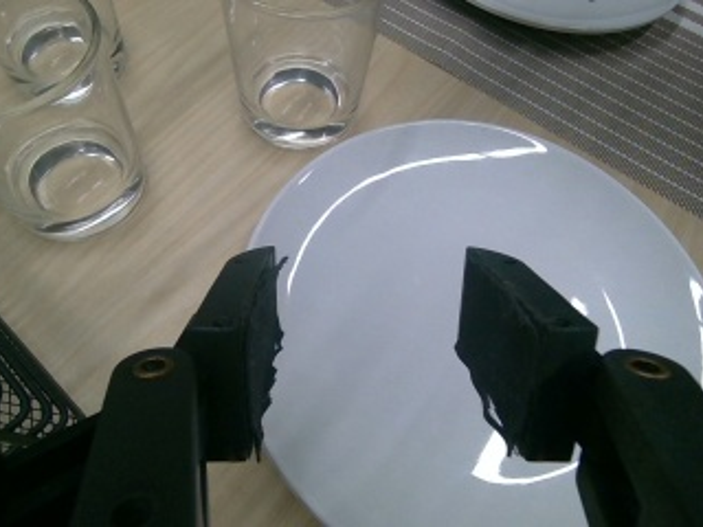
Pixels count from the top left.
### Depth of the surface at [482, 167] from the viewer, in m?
Approximately 0.246 m

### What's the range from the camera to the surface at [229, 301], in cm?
Approximately 8.3 cm

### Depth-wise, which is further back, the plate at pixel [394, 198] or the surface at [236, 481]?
The plate at pixel [394, 198]

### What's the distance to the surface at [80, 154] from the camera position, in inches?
Approximately 7.0 in

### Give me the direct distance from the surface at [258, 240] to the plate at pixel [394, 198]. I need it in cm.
Approximately 7.3 cm

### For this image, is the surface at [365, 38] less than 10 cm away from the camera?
No

